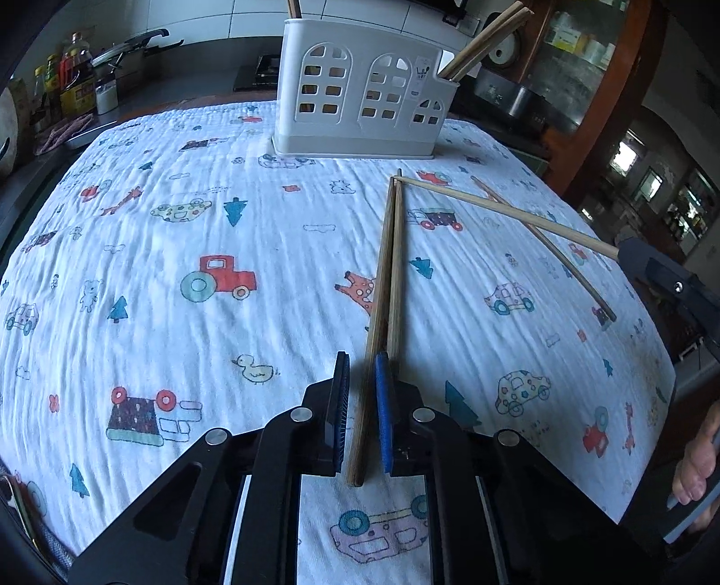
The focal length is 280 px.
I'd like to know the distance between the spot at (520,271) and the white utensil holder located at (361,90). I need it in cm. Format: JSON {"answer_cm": 22.1}
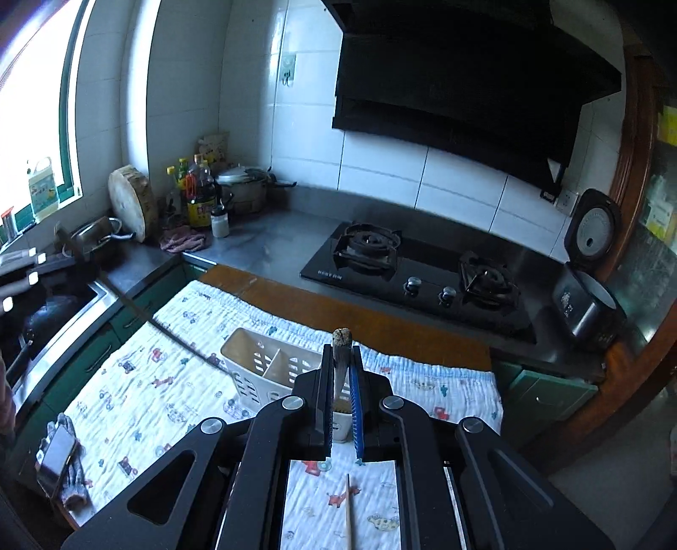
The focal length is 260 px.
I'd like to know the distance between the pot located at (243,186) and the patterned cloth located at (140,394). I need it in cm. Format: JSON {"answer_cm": 83.9}
